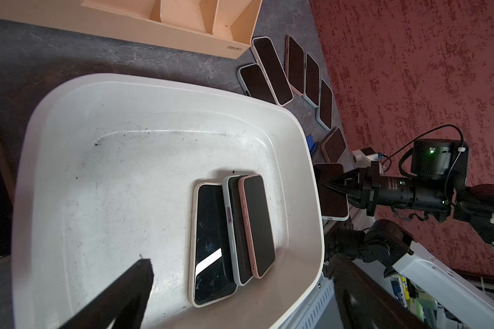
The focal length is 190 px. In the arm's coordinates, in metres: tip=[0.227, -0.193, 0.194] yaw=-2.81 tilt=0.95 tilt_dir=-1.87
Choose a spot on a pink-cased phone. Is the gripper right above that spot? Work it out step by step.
Pink-cased phone: at (265, 242)
Where the gripper would land: (149, 234)
Error right in the picture ≈ 0.181 m
Error up in the picture ≈ -0.023 m
Picture right, in the arm's axes = (cos(yaw), sin(yaw)) = (cos(-2.81), sin(-2.81)) = (-0.946, -0.326)
Picture up, in the arm's axes = (-sin(yaw), cos(yaw)) = (0.326, -0.946)
Move = error right × picture right + error up × picture up = 0.181 × (-0.946, -0.326) + (-0.023) × (0.326, -0.946) = (-0.179, -0.037) m
Target = tip + move = (0.227, -0.193) + (-0.179, -0.037) = (0.048, -0.230) m
Distance to move = √((-0.179)² + (-0.037)²) = 0.183 m
Lined up (within 0.02 m)? 0.183 ≥ 0.02, so no
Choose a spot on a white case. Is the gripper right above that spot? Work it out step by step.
White case: at (256, 55)
Where the gripper would land: (149, 234)
Error right in the picture ≈ 0.177 m
Error up in the picture ≈ 0.333 m
Picture right, in the arm's axes = (cos(yaw), sin(yaw)) = (cos(-2.81), sin(-2.81)) = (-0.946, -0.326)
Picture up, in the arm's axes = (-sin(yaw), cos(yaw)) = (0.326, -0.946)
Move = error right × picture right + error up × picture up = 0.177 × (-0.946, -0.326) + 0.333 × (0.326, -0.946) = (-0.059, -0.373) m
Target = tip + move = (0.227, -0.193) + (-0.059, -0.373) = (0.168, -0.566) m
Distance to move = √((-0.059)² + (-0.373)²) = 0.378 m
Lined up (within 0.02 m)? 0.378 ≥ 0.02, so no
